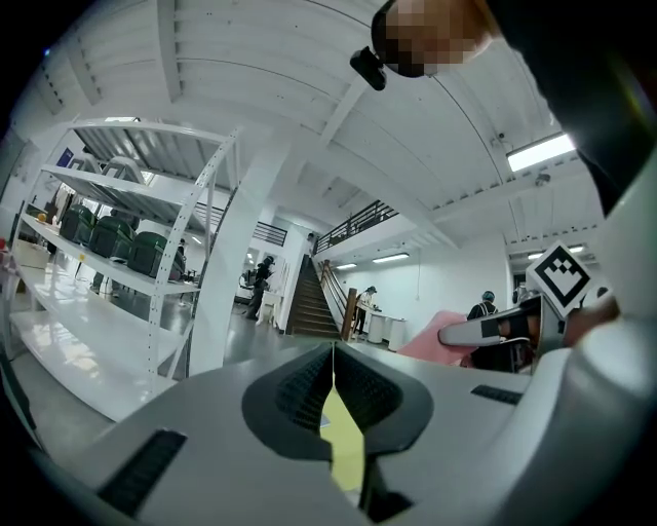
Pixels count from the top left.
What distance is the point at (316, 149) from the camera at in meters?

1.46

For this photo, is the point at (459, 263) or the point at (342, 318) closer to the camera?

point at (459, 263)

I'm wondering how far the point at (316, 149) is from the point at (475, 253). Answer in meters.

3.28

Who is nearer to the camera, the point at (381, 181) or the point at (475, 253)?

point at (381, 181)

